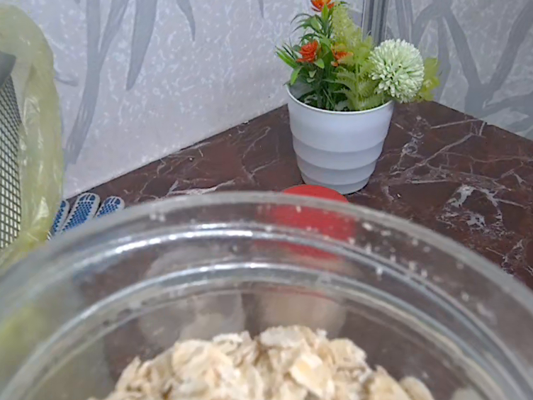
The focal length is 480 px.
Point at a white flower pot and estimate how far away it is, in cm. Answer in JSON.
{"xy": [336, 138], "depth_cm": 53.6}
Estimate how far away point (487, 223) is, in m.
0.563
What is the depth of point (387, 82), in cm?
51.1
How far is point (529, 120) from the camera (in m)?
0.751
